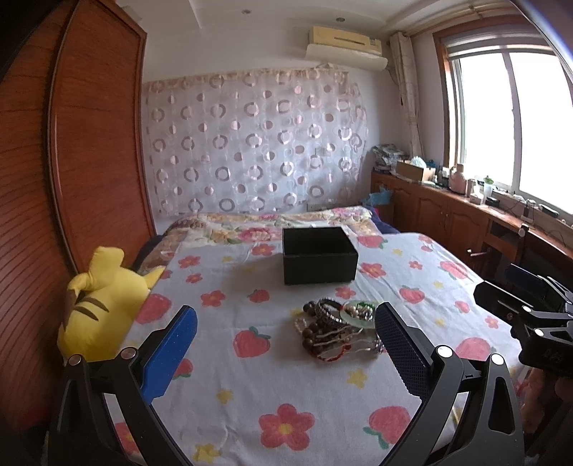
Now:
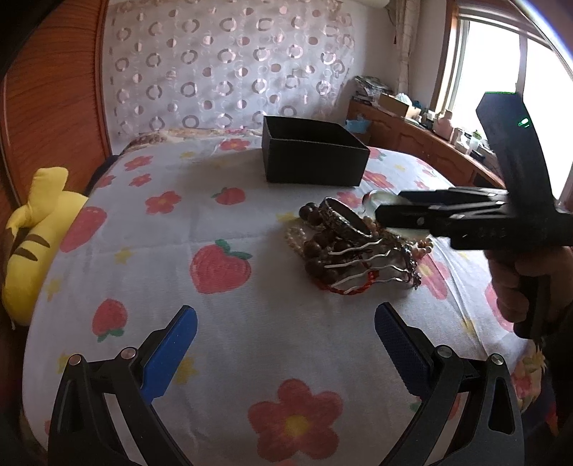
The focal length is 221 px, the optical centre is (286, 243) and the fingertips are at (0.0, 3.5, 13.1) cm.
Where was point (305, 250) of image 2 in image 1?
[303, 334]
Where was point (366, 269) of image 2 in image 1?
[342, 344]
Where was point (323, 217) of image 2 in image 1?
[317, 312]
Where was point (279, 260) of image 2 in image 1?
[288, 339]
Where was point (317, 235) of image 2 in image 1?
[312, 323]
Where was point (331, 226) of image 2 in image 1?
[321, 318]
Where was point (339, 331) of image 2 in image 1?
[319, 381]
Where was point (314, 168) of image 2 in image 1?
[316, 273]
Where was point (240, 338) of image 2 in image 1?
[259, 382]
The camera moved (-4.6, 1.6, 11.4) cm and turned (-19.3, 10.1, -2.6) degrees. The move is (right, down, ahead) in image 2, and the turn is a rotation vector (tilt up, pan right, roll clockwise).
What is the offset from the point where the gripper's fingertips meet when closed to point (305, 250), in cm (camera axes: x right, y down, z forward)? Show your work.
Match in image 1: (303, 334)
Lens distortion: small
With the camera's turn undone = (303, 334) rotated by (19.3, -10.1, 2.6) degrees = (262, 255)
Shift in x = 262 - 305 = -43 px
Pixels from centre = 262 - 286 = -24 px
Depth = (focal length * move right - pixels from centre * move ahead) / shift = (221 * (-4.6) - (-24) * 11.4) / (-43) = (-1016.6 - (-273.6)) / (-43) = -743 / (-43) = 17.3 cm
Right of the camera = (x - centre x) * depth / focal length = (305 - 286) * 17.3 / 221 = 1.5 cm
Down from the camera = (y - centre y) * depth / focal length = (250 - 243) * 17.3 / 221 = 0.5 cm
Offset = (right, down, depth) - fingertips = (1.5, 0.5, 17.3) - (0.0, 3.5, 13.1) = (1.5, -3.0, 4.2) cm
Between the fingers? no
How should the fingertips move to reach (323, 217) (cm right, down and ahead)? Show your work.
Match in image 1: (317, 312)
Lens distortion: small
With the camera's turn undone = (317, 312) rotated by (19.3, -10.1, 2.6) degrees = (276, 235)
Shift in x = 276 - 323 = -47 px
Pixels from centre = 276 - 286 = -10 px
Depth = (focal length * move right - pixels from centre * move ahead) / shift = (221 * (-4.6) - (-10) * 11.4) / (-47) = (-1016.6 - (-114)) / (-47) = -902.6 / (-47) = 19.2 cm
Right of the camera ~ 3.4 cm
Down from the camera ~ -2.4 cm
Offset = (right, down, depth) - fingertips = (3.4, -2.4, 19.2) - (0.0, 3.5, 13.1) = (3.4, -5.9, 6.1) cm
Between the fingers? no
